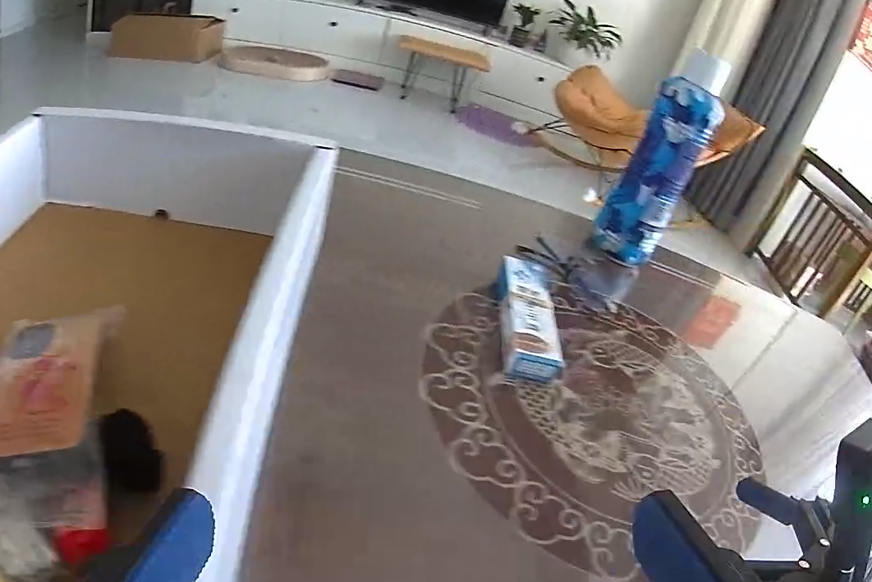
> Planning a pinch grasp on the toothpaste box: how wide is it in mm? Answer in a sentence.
The toothpaste box is roughly 51 mm across.
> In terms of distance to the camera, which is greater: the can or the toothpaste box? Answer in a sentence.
When the can and the toothpaste box are compared by camera distance, the farther is the can.
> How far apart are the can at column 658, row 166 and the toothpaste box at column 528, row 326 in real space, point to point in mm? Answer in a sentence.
In the real scene, the can and the toothpaste box are separated by 301 mm, point to point.
